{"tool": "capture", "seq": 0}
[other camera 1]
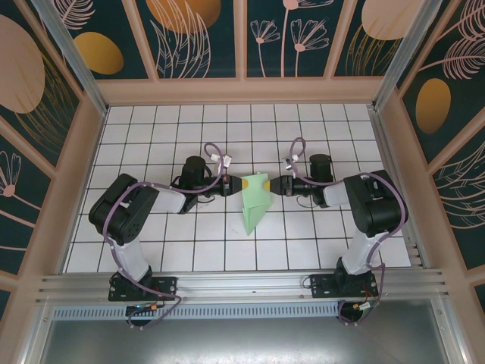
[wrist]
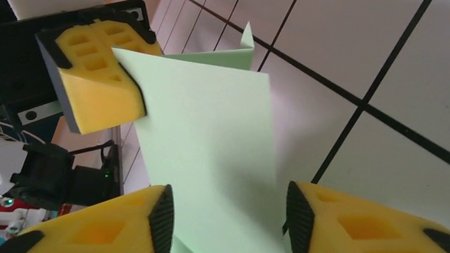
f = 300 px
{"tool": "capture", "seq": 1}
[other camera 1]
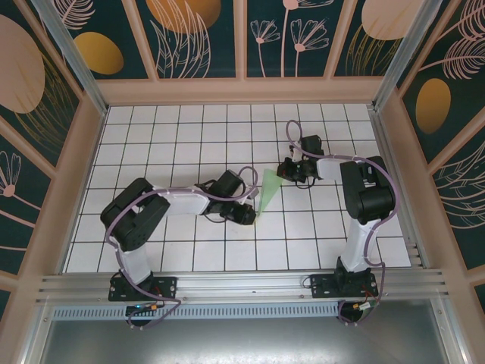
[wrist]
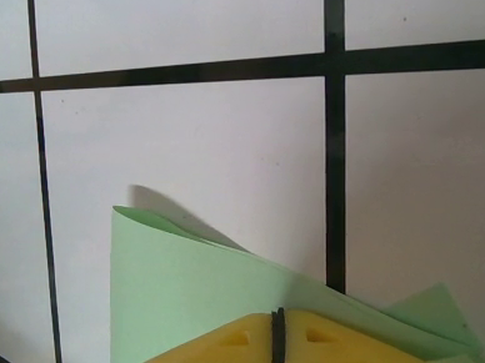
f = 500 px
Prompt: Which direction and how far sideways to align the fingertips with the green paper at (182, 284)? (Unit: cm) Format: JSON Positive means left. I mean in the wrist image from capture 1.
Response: {"left_cm": 2.2}

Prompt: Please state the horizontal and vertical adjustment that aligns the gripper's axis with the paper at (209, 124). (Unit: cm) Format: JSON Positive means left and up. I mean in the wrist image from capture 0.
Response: {"left_cm": 0.7, "up_cm": 1.8}

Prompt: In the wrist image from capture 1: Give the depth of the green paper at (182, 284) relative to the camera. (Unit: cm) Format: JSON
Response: {"value_cm": 11.1}

